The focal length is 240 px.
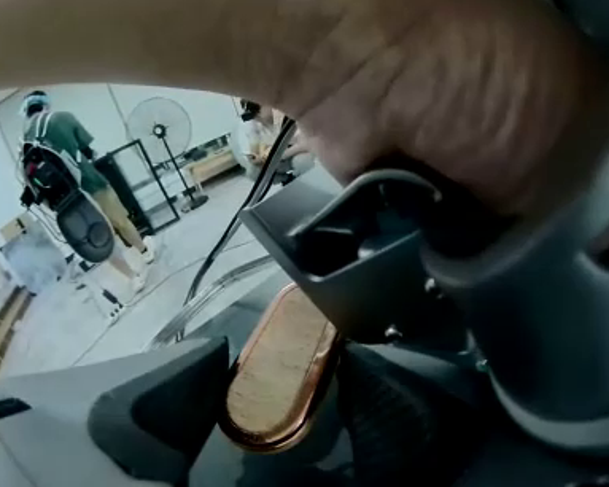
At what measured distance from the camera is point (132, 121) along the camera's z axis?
2130mm

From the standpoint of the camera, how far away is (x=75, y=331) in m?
1.37

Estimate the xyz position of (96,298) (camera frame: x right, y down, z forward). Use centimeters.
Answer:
(-184.2, 53.5, 168.6)

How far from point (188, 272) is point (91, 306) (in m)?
1.01

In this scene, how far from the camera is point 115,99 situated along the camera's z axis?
7.807ft

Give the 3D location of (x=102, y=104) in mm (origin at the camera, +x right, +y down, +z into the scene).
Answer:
(-2767, -1877, 2302)

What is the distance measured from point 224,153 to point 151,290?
236.7 centimetres

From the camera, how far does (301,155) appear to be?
182.6 centimetres

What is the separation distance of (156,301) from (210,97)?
3.17m

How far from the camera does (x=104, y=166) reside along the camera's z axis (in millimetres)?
1888

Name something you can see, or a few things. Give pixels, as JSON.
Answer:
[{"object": "knob", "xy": [282, 365]}]

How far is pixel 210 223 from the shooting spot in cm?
231.0

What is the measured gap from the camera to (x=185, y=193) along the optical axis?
2.91 m

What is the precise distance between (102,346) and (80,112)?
314.6 cm

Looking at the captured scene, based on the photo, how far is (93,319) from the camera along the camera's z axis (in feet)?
4.80
